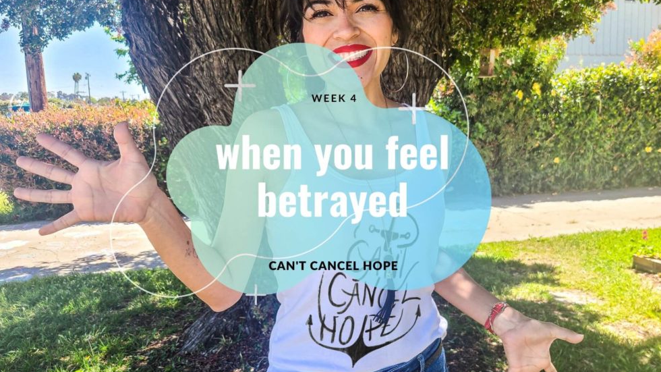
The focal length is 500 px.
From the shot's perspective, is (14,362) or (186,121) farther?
(14,362)

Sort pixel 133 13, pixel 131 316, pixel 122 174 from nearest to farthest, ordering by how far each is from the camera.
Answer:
pixel 122 174
pixel 133 13
pixel 131 316

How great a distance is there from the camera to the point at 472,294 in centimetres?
139

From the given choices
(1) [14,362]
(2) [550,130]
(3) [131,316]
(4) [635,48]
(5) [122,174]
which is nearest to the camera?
(5) [122,174]

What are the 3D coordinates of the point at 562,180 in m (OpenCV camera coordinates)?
(4.02, -0.09, 8.68)

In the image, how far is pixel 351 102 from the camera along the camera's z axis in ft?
4.53

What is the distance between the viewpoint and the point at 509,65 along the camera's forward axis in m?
7.81

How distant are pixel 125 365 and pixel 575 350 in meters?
2.91

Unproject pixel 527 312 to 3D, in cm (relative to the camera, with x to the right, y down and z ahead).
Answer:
(155, 99, 393)

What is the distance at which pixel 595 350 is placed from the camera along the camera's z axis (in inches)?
132

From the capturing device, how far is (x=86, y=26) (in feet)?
13.7

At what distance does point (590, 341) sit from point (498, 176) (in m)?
5.05

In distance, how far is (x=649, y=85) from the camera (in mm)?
8598

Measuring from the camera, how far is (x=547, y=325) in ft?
3.93

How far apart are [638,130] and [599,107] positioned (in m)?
0.96

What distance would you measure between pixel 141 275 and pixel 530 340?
437 centimetres

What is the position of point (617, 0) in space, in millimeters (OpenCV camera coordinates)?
(9953, -6433, 17334)

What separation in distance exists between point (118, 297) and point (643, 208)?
7.28 metres

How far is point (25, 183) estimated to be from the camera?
757cm

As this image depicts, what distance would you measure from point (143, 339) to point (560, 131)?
287 inches

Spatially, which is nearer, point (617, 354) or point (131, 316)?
point (617, 354)

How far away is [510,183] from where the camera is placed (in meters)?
8.43

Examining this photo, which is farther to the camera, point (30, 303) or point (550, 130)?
point (550, 130)
